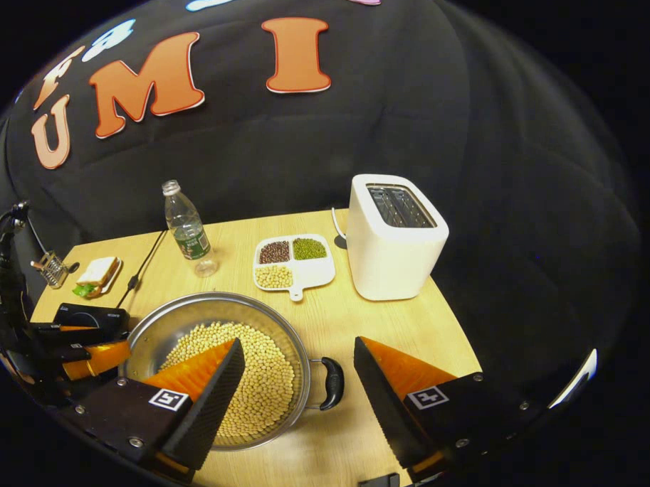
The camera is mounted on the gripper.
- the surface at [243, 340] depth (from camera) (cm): 27.9
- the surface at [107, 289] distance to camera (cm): 31.5
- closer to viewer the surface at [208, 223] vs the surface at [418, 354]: surface at [418, 354]
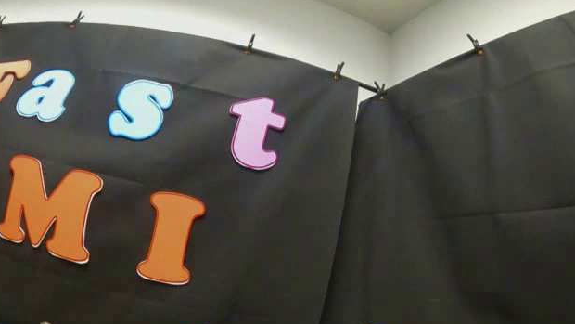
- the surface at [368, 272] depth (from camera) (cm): 74.5
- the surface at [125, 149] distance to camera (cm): 68.2
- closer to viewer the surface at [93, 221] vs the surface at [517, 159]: surface at [517, 159]
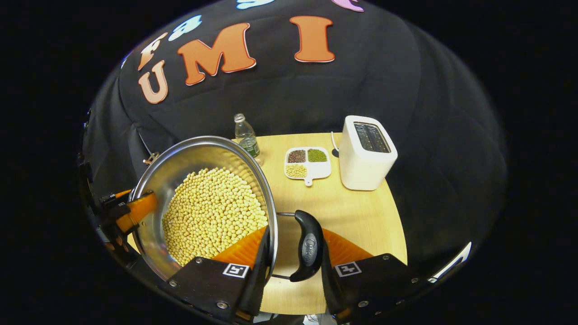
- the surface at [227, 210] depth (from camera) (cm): 17.5
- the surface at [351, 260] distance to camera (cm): 7.0
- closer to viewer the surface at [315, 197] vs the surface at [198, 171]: surface at [198, 171]
